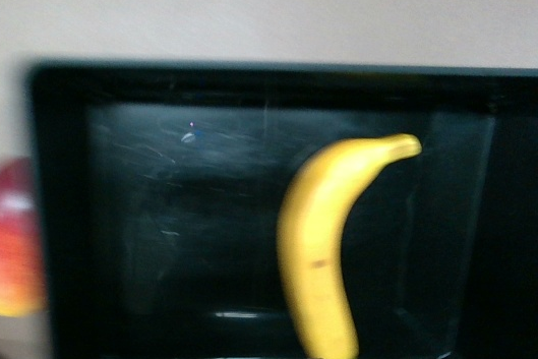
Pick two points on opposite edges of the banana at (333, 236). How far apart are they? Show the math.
Real size: about 15.9 cm
Endpoints: (301, 341), (363, 139)
Size in pixels = sqrt((363 - 301)^2 + (341 - 139)^2) = 211 px
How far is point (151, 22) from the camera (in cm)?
27.5
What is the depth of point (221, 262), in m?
0.32
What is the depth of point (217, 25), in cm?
27.6
